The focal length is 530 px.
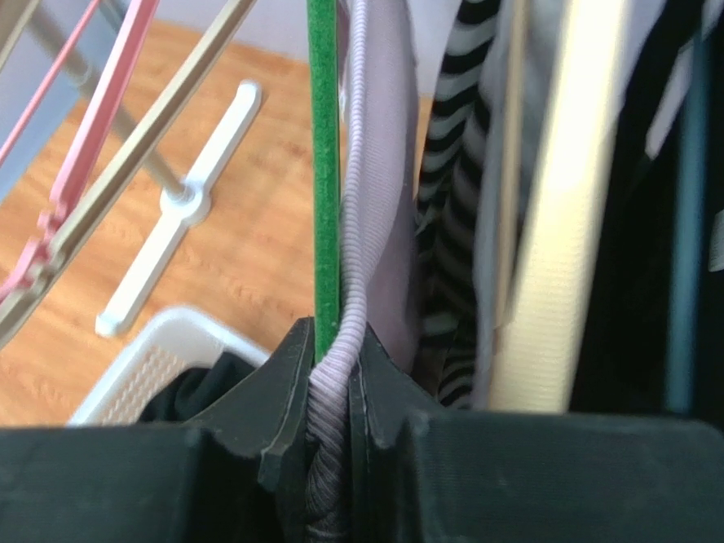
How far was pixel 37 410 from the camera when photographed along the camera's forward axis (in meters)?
0.589

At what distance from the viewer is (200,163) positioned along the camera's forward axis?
2.188 ft

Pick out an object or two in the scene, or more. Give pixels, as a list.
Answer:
- green hanger [323,161]

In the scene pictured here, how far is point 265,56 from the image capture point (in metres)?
0.745

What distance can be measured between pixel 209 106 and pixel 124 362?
0.400 meters

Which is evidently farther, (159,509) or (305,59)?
(305,59)

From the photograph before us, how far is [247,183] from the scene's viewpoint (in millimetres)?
669

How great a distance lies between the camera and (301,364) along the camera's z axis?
104 millimetres

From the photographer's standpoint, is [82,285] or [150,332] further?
[82,285]

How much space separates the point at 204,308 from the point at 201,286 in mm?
28

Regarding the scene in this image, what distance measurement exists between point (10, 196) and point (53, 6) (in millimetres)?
285

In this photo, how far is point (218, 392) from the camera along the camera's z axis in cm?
45.5

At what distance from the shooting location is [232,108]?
695mm

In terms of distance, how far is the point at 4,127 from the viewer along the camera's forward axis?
0.724 metres

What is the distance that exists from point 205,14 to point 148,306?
0.433 meters

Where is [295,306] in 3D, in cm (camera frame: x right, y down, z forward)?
(-7.7, 4.0, 59.9)

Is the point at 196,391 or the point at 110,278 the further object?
the point at 110,278

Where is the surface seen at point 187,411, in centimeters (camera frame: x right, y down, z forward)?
(-15.4, 12.2, 45.1)
